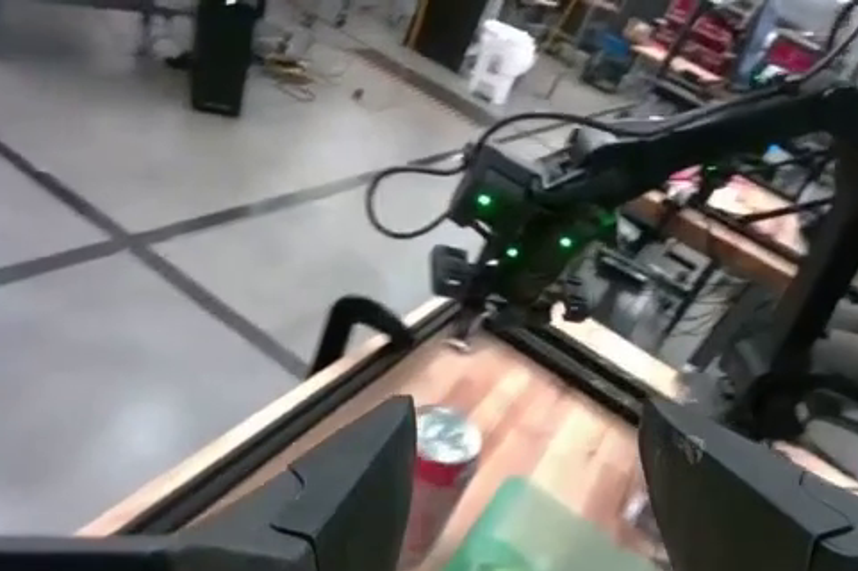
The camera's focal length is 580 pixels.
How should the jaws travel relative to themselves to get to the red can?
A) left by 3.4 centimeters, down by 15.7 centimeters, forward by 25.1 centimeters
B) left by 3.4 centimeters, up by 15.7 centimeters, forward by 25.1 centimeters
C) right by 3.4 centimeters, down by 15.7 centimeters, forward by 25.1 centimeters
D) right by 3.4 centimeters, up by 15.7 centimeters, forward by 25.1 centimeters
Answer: A
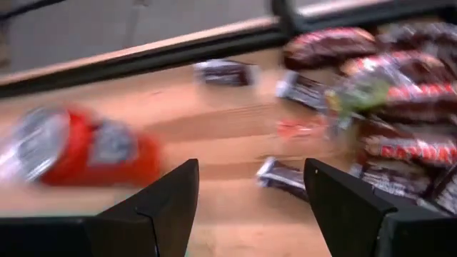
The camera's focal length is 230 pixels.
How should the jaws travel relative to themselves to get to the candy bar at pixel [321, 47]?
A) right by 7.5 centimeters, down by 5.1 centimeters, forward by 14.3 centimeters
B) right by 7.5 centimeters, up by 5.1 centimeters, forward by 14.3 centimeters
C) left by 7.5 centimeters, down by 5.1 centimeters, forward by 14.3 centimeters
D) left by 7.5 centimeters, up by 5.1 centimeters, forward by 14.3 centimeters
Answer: B
